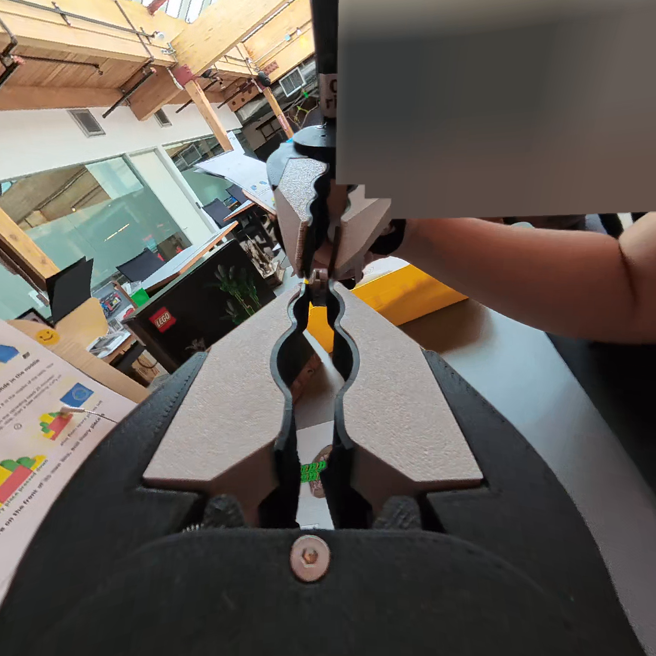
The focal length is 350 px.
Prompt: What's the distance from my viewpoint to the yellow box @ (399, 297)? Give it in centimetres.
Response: Approx. 56.3 centimetres

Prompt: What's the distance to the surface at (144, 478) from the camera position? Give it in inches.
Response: Approx. 2.6 inches

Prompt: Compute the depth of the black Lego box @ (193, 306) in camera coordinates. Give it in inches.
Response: Approx. 18.4 inches

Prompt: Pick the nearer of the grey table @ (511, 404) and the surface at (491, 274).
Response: The surface at (491, 274)

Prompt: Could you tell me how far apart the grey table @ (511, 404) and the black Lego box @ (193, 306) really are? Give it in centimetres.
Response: Approx. 40.5 centimetres

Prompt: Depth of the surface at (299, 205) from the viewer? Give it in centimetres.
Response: Approx. 16.7 centimetres

